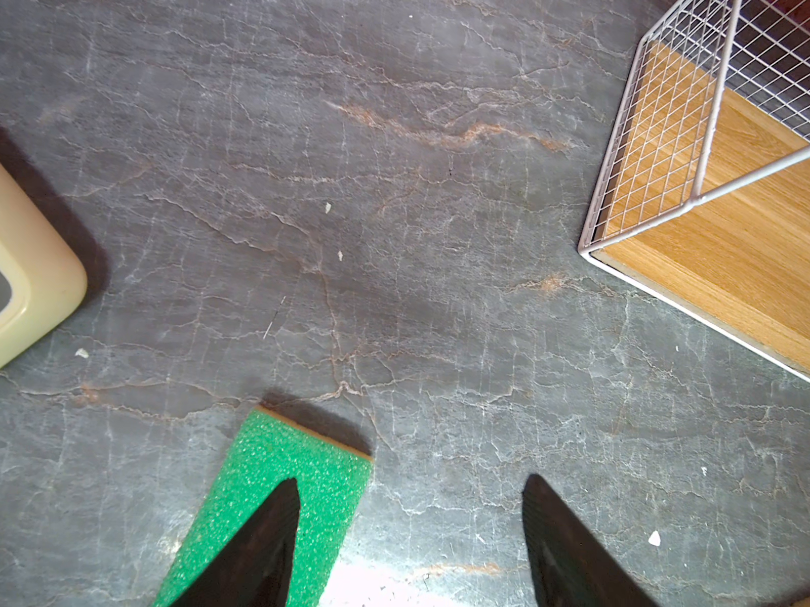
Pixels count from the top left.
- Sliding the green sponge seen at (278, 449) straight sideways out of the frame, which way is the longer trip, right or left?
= right
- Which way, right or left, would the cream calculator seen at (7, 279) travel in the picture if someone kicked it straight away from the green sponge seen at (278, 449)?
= left
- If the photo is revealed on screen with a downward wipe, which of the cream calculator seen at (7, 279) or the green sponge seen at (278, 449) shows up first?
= the cream calculator
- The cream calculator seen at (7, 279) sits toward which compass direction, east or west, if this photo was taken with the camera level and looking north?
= west
